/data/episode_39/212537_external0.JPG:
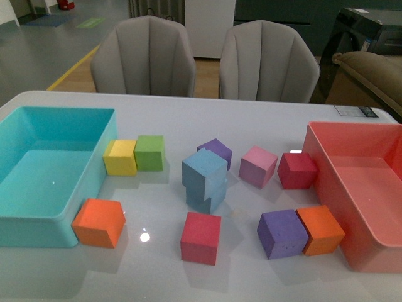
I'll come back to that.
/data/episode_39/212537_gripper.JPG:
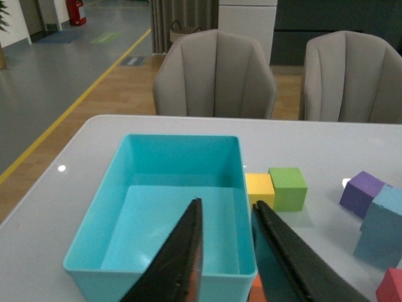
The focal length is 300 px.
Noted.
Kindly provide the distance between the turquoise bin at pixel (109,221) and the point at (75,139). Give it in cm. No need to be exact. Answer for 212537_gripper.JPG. roughly 39 cm
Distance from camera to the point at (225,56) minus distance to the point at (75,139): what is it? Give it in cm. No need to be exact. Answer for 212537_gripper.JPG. roughly 15 cm
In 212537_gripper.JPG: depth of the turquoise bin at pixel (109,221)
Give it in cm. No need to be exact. roughly 52 cm
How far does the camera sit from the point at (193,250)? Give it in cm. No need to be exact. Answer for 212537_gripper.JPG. roughly 7 cm
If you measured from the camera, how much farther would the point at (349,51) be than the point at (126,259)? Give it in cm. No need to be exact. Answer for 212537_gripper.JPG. roughly 50 cm
